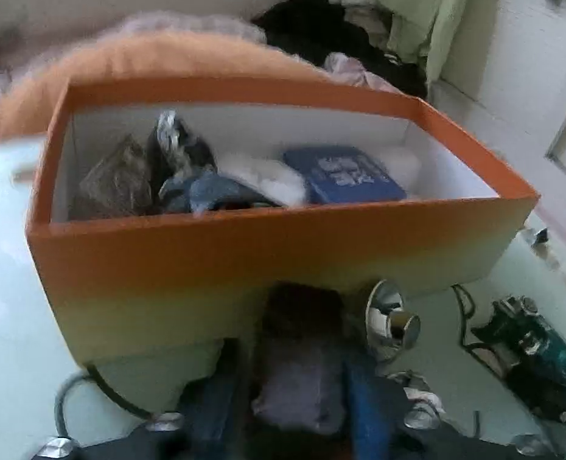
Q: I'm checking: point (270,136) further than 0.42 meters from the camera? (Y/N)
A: N
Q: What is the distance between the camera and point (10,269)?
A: Roughly 14.9 centimeters
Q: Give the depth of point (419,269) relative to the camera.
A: Roughly 17.3 centimeters
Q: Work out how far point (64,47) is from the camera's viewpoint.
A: Roughly 97.3 centimeters
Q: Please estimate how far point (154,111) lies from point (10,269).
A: Roughly 11.5 centimeters
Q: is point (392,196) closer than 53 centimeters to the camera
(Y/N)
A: Y
